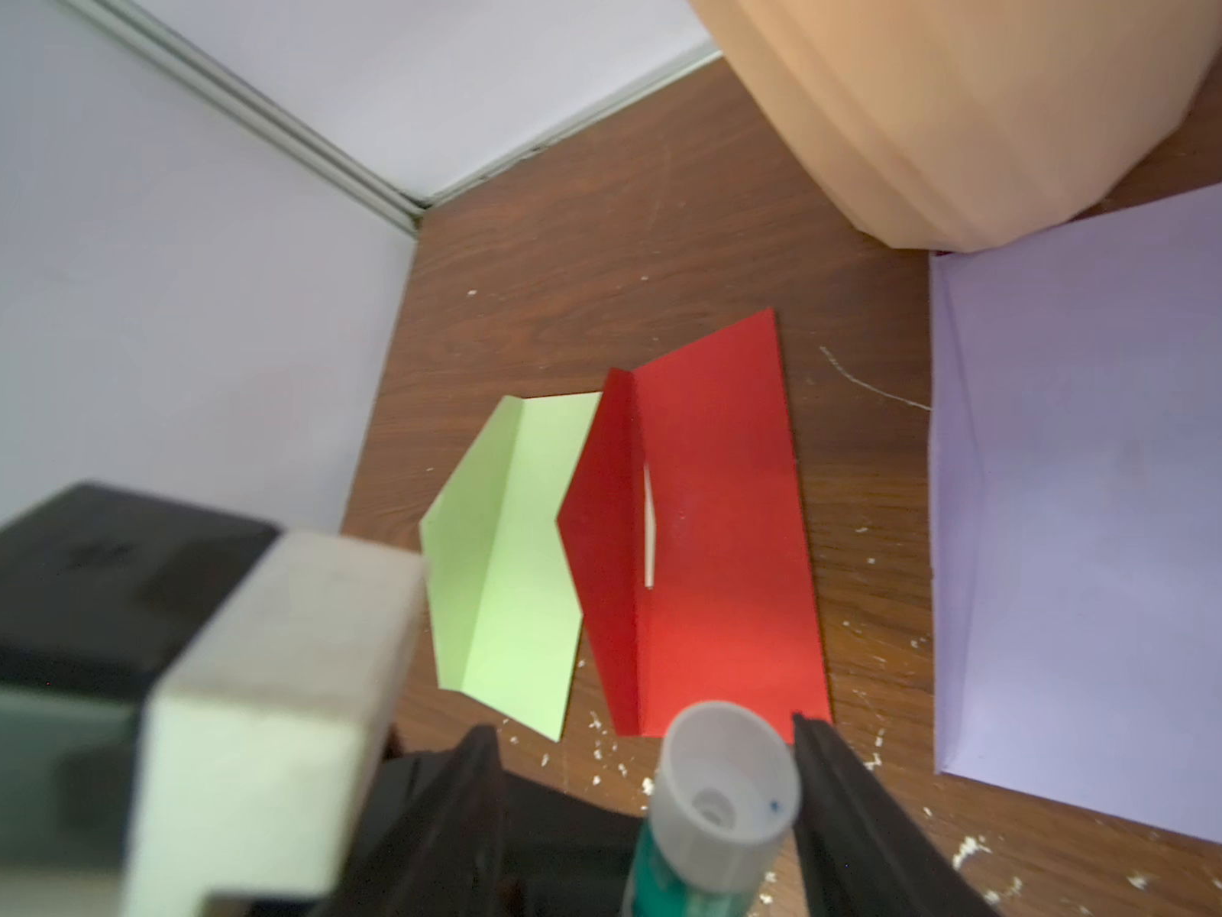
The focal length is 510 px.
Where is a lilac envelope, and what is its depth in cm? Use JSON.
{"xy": [1127, 516], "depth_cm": 20.7}
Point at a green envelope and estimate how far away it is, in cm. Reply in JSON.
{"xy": [500, 579], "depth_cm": 41.9}
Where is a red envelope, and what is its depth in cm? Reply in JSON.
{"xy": [713, 539], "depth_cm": 31.5}
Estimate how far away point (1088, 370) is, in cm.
22.5
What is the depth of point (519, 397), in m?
0.470
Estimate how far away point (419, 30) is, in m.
0.453
